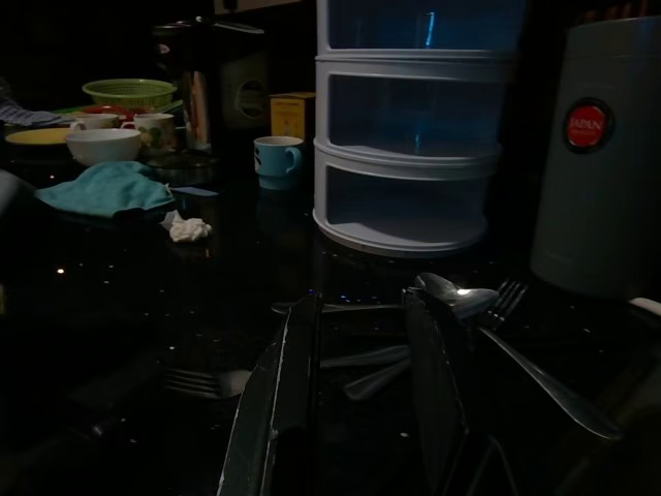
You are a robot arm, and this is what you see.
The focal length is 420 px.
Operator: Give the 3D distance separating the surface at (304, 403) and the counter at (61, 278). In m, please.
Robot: Around 0.434 m.
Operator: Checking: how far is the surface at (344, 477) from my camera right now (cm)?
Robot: 22.0 cm.
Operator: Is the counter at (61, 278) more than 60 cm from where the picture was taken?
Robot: no
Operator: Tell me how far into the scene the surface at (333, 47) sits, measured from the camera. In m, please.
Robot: Its depth is about 0.445 m.
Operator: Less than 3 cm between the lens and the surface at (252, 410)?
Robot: no
